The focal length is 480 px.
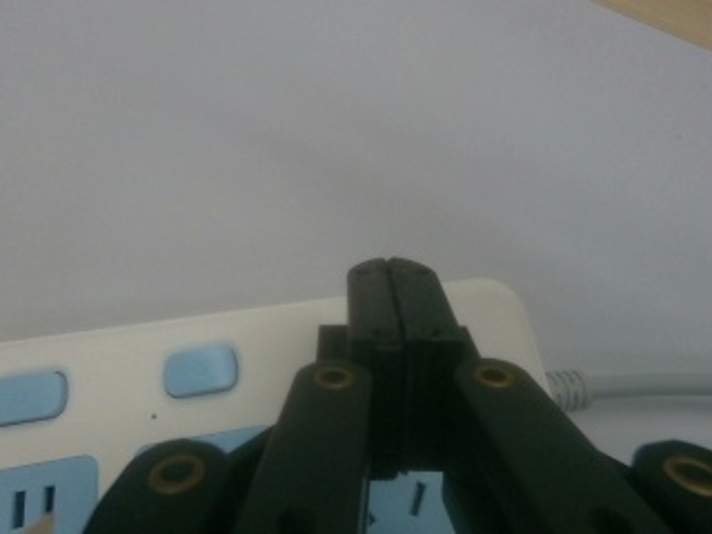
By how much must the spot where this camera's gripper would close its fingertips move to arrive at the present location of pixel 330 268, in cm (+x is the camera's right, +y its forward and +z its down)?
(-1.5, 6.0, -0.8)

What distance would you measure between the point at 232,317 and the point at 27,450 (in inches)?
2.23

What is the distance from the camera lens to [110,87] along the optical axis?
0.619ft

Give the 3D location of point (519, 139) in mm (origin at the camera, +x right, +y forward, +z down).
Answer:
(69, 206, -54)

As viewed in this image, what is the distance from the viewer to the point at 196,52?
201 millimetres

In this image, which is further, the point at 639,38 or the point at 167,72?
the point at 639,38

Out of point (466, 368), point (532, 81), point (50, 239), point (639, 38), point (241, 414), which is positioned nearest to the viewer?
point (466, 368)

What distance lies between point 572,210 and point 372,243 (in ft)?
0.275

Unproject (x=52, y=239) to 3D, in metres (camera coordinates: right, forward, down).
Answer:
(-0.104, 0.162, -0.010)

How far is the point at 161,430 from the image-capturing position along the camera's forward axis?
0.117 m

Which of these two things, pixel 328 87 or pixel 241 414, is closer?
pixel 241 414

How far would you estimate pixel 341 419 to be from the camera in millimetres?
64

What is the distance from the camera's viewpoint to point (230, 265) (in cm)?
16.7

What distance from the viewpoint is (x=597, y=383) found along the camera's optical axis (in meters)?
0.147

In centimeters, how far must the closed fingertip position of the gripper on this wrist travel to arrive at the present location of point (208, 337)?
4.8

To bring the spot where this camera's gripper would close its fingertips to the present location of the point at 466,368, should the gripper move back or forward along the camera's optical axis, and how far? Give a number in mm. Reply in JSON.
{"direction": "back", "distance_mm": 36}

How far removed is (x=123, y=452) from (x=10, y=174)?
0.386ft

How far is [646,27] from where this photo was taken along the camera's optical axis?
0.245 metres

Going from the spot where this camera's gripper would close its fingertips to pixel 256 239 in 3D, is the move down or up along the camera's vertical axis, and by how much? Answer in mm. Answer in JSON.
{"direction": "up", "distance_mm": 19}

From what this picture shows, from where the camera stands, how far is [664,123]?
0.220m

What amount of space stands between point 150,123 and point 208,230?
0.052 m

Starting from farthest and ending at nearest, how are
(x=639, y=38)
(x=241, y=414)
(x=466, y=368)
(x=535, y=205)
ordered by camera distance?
(x=639, y=38) > (x=535, y=205) > (x=241, y=414) > (x=466, y=368)

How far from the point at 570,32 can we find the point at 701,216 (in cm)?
10.6

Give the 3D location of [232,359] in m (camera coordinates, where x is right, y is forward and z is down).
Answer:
(-0.032, 0.123, 0.024)

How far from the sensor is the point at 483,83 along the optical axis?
0.705 feet

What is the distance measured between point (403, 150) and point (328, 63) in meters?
0.053
